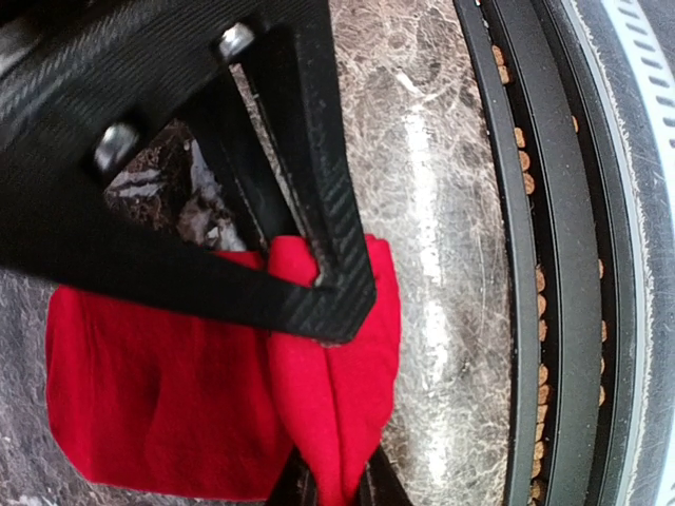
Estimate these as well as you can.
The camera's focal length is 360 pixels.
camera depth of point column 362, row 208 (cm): 10.7
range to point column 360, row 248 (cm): 7.6
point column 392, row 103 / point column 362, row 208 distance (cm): 3.7
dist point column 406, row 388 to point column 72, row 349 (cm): 10.9
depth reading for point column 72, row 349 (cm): 9.7
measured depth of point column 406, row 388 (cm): 10.2
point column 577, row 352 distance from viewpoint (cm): 10.2
